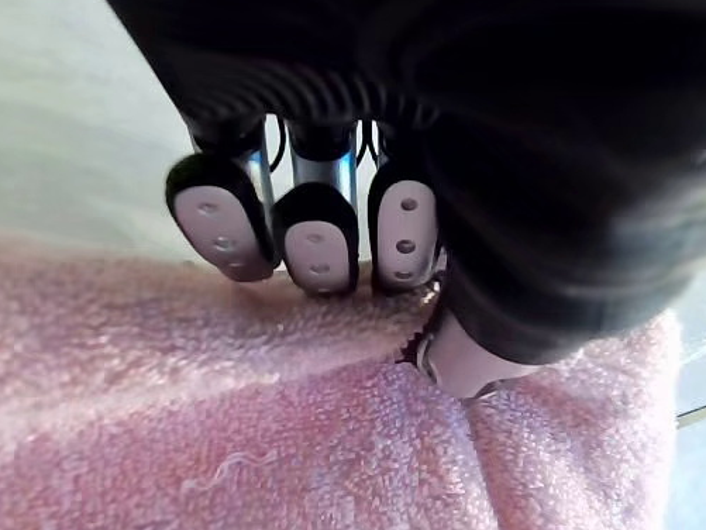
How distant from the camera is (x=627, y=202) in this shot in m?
0.059

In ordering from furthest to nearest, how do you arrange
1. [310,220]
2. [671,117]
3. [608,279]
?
[310,220]
[608,279]
[671,117]

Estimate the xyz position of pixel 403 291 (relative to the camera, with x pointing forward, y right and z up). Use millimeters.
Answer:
(111, 13, -7)

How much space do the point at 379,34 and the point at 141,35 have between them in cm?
3.5

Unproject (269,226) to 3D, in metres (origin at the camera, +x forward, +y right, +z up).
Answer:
(0.118, -0.022, 0.010)

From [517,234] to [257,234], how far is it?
0.229 feet

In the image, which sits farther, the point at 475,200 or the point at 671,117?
the point at 475,200

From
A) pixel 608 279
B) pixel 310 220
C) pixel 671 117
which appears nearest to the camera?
pixel 671 117

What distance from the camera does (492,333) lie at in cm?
10.0

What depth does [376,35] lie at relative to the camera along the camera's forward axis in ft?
0.209

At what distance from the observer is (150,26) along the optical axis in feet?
0.216

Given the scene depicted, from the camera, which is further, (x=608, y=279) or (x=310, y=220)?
(x=310, y=220)

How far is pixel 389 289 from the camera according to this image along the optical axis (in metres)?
0.111

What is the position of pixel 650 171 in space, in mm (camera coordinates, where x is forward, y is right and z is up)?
(51, 37, 12)

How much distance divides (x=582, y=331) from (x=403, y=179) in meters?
0.051

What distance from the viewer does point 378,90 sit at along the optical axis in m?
0.073

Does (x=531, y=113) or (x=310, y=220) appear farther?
(x=310, y=220)

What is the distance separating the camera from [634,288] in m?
0.073

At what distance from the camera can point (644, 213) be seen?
60 mm

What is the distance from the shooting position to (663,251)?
0.066 meters

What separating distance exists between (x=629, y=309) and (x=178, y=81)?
3.66 inches

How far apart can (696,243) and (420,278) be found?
0.061m
